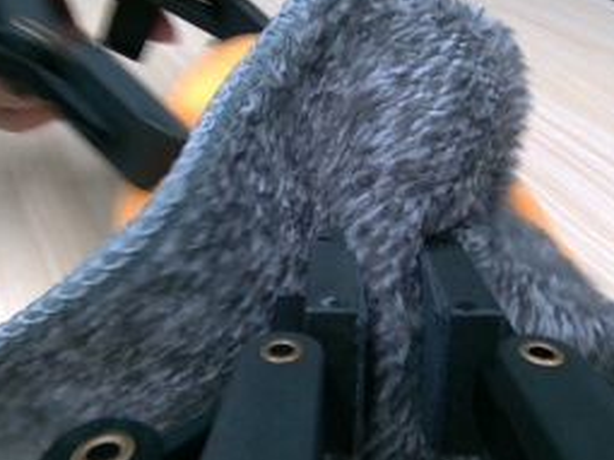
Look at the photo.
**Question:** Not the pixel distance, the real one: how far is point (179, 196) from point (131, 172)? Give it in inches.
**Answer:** 1.9in

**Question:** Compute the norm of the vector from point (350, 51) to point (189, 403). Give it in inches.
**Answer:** 2.7in

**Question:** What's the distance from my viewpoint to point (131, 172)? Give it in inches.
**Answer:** 5.0in

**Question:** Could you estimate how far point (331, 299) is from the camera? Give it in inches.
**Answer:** 2.9in

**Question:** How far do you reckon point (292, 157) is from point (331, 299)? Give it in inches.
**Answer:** 1.2in

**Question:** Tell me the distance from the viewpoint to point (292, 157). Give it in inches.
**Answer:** 3.7in

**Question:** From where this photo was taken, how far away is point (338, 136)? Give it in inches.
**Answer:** 3.7in

